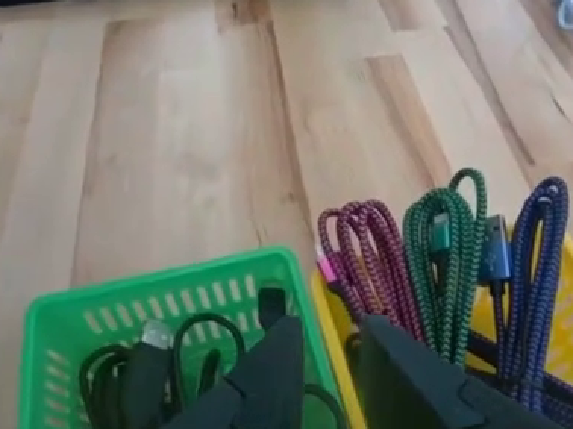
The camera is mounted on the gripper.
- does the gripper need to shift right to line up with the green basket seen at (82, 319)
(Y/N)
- N
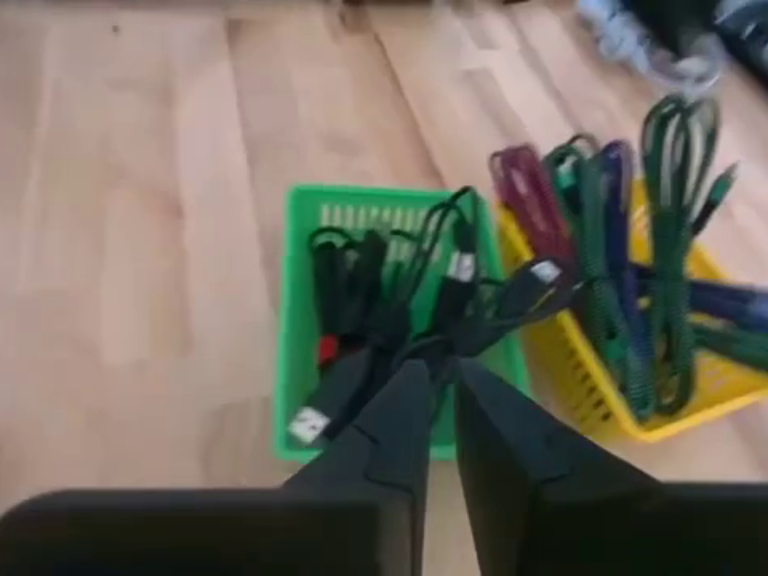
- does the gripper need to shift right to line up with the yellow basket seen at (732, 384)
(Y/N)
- Y
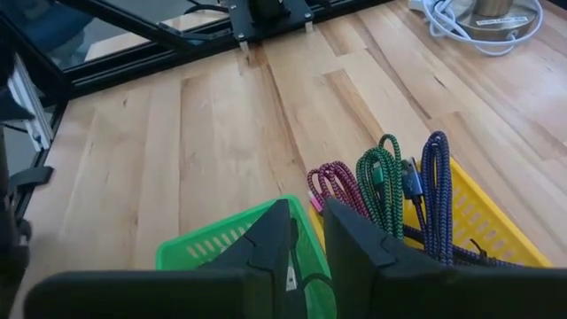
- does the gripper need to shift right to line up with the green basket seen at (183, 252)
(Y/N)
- N
